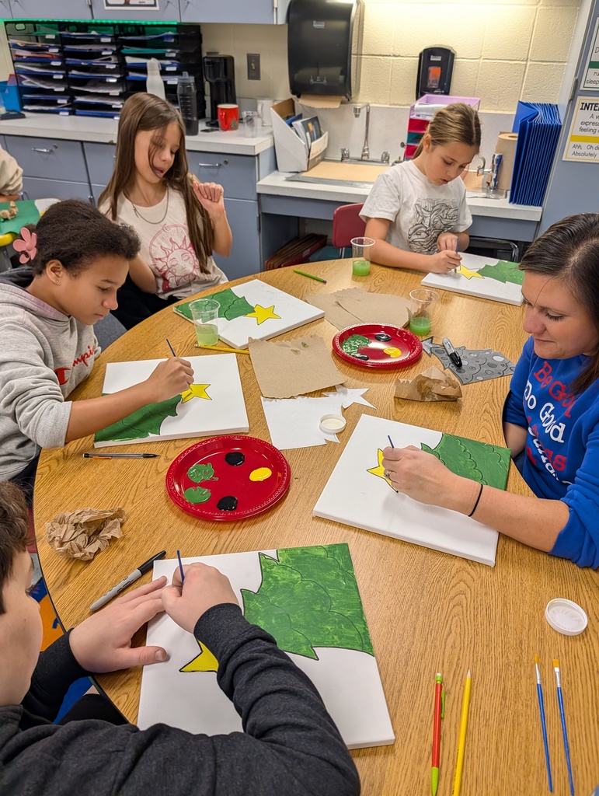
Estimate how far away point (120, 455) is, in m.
1.085
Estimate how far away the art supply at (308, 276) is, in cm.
182.0
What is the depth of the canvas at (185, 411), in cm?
125.0
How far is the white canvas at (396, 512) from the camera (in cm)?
103.5
